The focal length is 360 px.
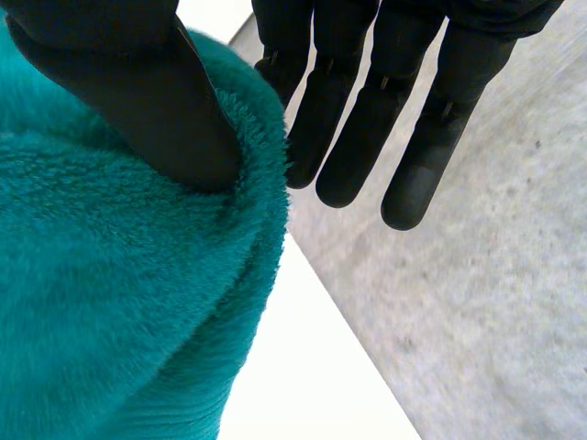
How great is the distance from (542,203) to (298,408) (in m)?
0.452

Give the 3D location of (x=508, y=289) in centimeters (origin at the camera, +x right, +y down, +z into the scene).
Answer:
(33.1, 10.9, 54.3)

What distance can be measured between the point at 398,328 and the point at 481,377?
141 mm

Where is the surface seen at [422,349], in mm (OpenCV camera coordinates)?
(220, 222, 600)

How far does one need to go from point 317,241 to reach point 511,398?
0.400 m

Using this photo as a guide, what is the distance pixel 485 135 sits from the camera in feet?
1.894

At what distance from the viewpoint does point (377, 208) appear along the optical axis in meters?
0.663

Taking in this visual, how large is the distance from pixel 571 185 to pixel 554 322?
197 mm

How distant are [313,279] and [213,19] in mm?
651

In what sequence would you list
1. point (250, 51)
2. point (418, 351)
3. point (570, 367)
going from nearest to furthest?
point (570, 367)
point (418, 351)
point (250, 51)

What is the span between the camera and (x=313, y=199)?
73.6cm

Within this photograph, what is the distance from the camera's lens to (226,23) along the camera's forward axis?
0.862 metres

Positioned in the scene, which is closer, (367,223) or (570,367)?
(570,367)

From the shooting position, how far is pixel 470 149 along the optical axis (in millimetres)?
588

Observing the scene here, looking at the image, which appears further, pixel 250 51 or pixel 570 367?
pixel 250 51

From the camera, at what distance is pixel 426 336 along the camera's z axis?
598mm

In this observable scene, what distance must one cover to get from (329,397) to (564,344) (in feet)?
1.109

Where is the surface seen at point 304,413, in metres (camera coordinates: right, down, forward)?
(0.017, 0.236, 0.431)

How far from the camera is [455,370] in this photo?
1.875 feet

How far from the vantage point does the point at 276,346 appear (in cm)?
47.9

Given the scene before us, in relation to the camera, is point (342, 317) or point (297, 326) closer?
point (297, 326)

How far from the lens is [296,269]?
2.200ft

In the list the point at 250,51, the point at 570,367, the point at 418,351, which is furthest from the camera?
the point at 250,51
